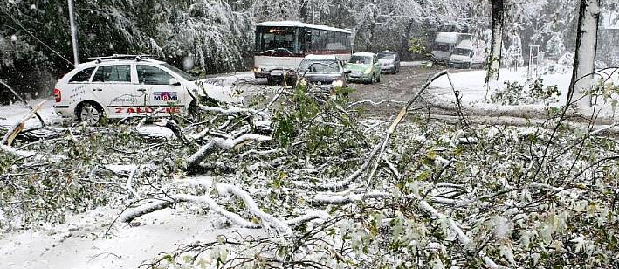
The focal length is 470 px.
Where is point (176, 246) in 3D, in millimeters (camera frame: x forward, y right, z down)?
(4327, -1219, 1031)

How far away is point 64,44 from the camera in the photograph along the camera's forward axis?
17.8 m

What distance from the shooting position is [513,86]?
52.9 ft

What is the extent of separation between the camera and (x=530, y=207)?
9.55ft

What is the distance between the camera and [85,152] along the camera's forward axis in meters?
5.56

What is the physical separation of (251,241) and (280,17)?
93.2 feet

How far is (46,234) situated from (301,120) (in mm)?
3166

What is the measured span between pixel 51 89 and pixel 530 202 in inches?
774

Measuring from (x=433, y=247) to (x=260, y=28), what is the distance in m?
21.3

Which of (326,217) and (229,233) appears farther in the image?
(229,233)

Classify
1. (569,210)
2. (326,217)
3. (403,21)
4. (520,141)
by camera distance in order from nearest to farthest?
(569,210), (326,217), (520,141), (403,21)

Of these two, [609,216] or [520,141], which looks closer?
[609,216]

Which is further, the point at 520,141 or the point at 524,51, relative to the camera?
the point at 524,51

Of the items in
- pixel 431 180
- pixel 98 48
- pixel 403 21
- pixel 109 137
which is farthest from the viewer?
pixel 403 21

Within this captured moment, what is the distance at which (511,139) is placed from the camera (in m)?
5.30

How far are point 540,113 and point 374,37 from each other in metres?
30.0

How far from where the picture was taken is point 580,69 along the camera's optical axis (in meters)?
13.4

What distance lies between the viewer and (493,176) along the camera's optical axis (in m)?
4.38

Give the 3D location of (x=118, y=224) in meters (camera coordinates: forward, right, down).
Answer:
(4.71, -1.91, 0.90)

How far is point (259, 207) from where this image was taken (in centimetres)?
425

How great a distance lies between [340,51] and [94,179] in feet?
82.4

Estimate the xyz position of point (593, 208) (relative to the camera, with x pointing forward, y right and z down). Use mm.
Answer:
(2443, 1467, 382)

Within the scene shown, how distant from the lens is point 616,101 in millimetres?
3864
